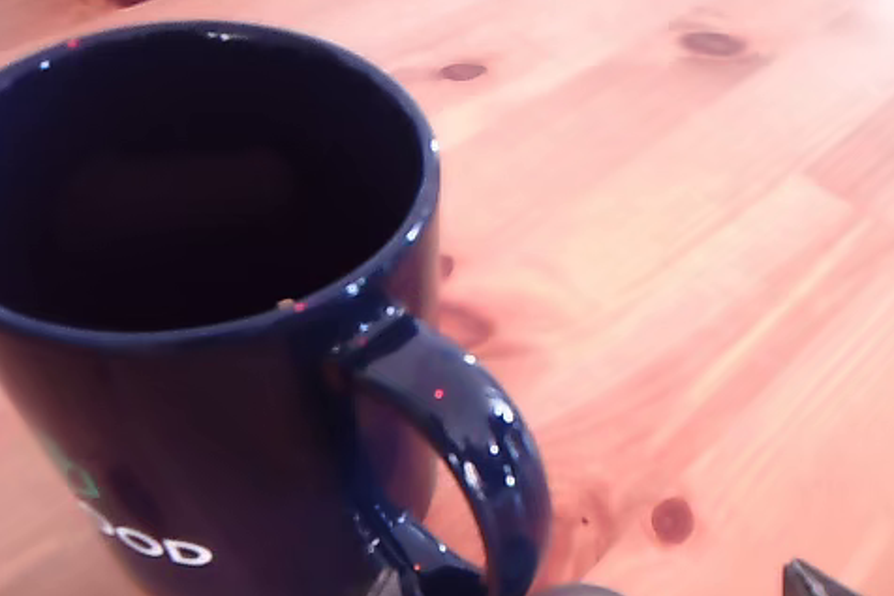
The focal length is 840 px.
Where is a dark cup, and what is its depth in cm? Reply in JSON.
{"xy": [192, 207], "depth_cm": 18.8}
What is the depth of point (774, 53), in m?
0.357
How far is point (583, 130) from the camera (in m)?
0.312
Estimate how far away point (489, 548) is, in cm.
14.2
